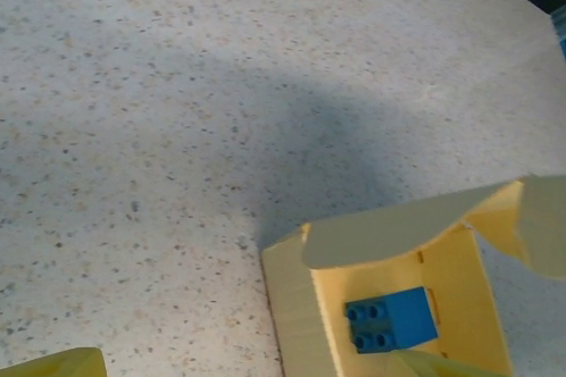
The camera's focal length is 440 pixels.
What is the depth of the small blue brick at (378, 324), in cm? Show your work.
Actual size ≈ 4.9 cm
Edge pixels: (350, 331), (430, 313)
Size in the image = √((430 − 350)² + (331 − 313)²) = 82 px
Depth = focal length × actual size / size in the image = 440 × 4.9 / 82 = 26.3 cm
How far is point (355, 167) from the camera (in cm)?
32.3
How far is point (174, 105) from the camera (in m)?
0.252
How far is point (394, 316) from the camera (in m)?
0.249
